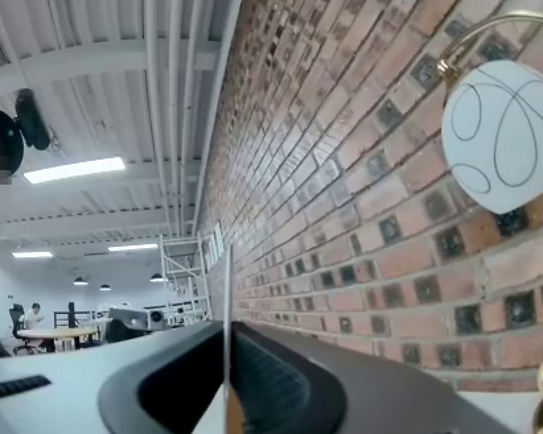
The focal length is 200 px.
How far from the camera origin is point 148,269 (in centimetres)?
428.8

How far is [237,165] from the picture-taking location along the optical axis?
3.716ft

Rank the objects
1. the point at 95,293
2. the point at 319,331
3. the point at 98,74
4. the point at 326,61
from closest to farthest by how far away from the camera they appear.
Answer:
the point at 326,61, the point at 319,331, the point at 98,74, the point at 95,293

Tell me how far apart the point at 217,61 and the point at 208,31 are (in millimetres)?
354

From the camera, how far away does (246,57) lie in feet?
2.750

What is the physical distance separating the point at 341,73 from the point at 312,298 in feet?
2.002

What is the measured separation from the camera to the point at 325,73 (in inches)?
17.61

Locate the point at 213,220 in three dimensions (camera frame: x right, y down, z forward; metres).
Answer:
(-0.580, 0.040, 1.935)

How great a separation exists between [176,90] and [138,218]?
10.498ft

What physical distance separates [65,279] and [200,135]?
5.202 m

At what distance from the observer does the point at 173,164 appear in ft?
6.972

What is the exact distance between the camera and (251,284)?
107.0cm

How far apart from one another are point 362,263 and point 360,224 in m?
0.084

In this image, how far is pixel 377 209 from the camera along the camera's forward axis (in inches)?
15.39

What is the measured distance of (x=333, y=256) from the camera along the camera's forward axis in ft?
1.683

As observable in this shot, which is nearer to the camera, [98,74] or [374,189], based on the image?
[374,189]

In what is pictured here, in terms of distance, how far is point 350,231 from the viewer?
1.501 feet

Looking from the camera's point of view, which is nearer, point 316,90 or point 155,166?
point 316,90

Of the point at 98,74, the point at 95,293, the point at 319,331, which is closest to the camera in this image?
the point at 319,331

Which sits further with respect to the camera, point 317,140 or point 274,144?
point 274,144

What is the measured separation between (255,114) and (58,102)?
7.160 ft

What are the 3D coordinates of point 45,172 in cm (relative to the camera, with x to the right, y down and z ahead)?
(-225.6, -47.5, 119.7)

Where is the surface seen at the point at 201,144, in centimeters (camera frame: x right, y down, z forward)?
(-93.6, -101.2, 252.1)
